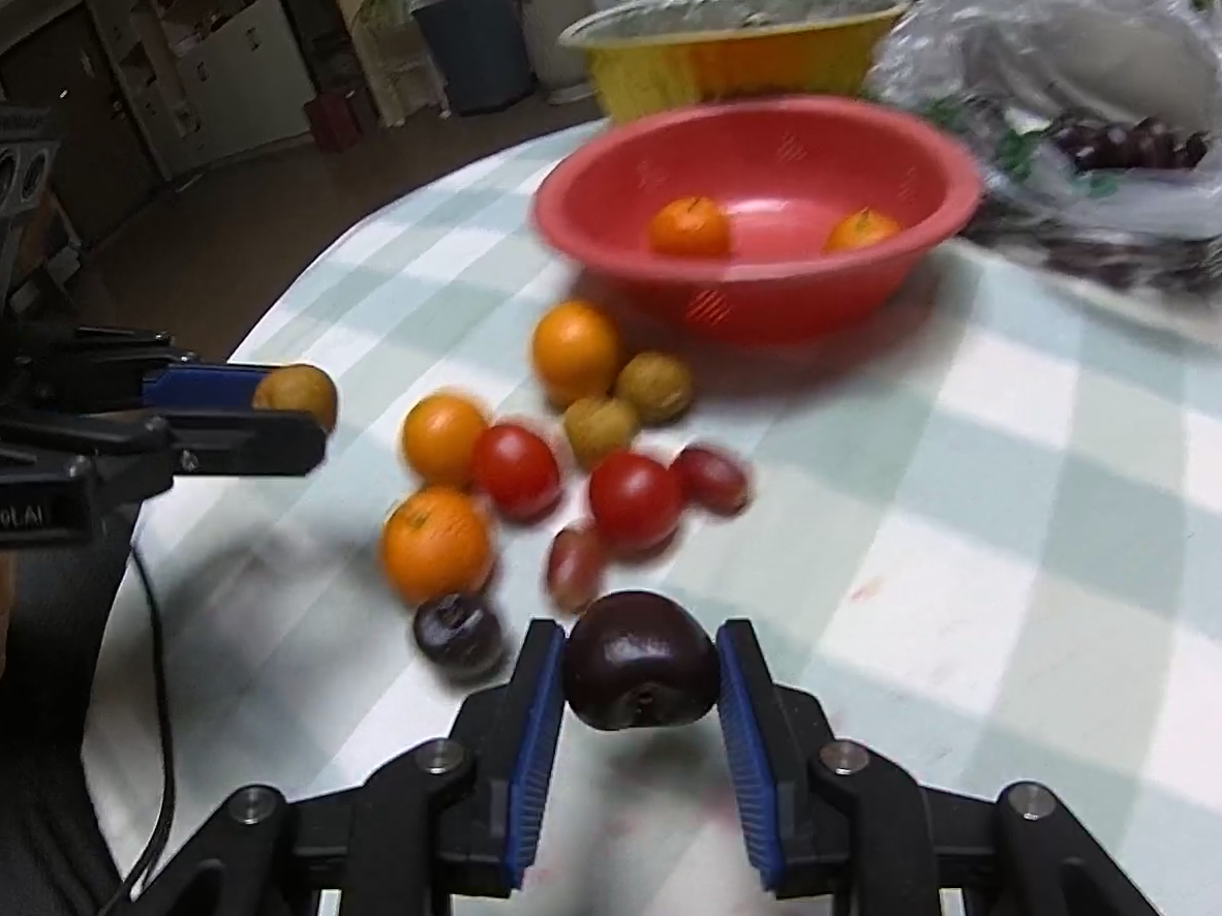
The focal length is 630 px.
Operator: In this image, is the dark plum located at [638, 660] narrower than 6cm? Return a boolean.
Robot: True
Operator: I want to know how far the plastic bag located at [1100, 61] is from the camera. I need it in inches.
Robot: 9.6in.
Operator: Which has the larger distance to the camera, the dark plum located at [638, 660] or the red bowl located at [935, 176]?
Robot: The red bowl.
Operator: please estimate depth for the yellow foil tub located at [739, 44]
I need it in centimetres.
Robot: 28.3cm.
